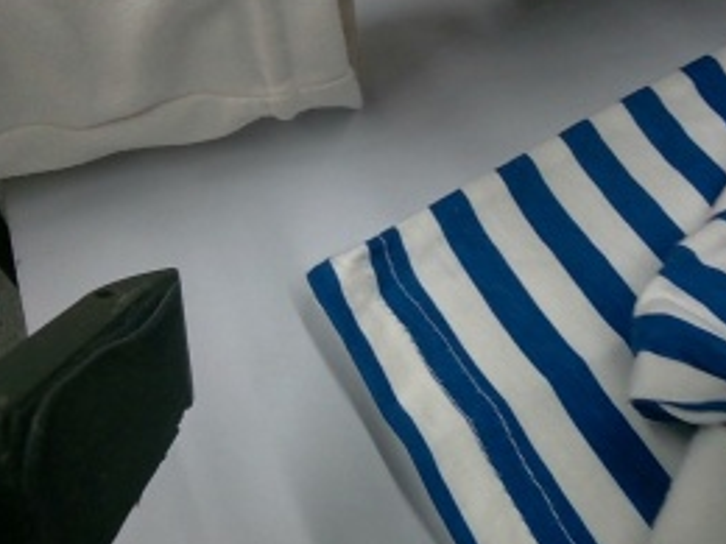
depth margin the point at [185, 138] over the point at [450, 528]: 46 mm
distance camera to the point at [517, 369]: 123 mm
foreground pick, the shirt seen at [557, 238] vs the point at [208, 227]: the shirt seen at [557, 238]
